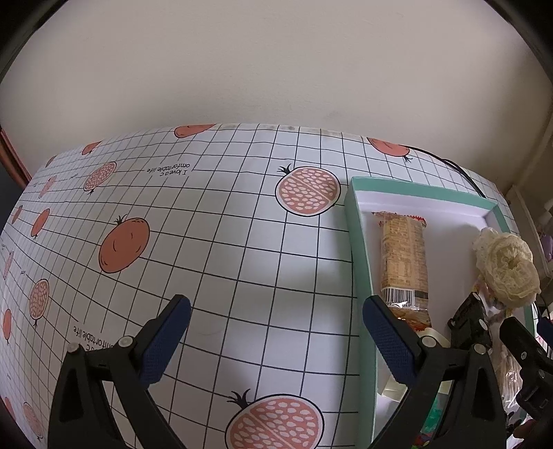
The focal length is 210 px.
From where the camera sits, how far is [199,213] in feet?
0.63

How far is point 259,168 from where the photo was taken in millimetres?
224

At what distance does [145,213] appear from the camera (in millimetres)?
197

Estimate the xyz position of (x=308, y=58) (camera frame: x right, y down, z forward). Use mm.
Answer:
(46, -247, 215)

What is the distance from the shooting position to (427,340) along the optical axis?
61mm

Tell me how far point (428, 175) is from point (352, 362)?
0.814 ft

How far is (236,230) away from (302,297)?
7.9cm

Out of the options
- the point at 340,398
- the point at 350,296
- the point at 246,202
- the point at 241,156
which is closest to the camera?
the point at 340,398

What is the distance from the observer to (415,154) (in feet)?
0.79

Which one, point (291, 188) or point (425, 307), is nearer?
point (425, 307)

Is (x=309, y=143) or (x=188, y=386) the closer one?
(x=188, y=386)

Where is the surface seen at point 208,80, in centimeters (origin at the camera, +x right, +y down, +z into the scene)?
(-10.6, -24.7, 25.8)

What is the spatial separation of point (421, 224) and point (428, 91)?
23.1 cm

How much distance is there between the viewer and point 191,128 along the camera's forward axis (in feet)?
0.92

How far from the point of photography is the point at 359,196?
0.18 meters

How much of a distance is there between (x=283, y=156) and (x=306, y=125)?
0.12 meters

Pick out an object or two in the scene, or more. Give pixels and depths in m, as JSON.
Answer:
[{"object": "grid-and-pomegranate tablecloth", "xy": [214, 249], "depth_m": 0.172}]

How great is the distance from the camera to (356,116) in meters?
0.27
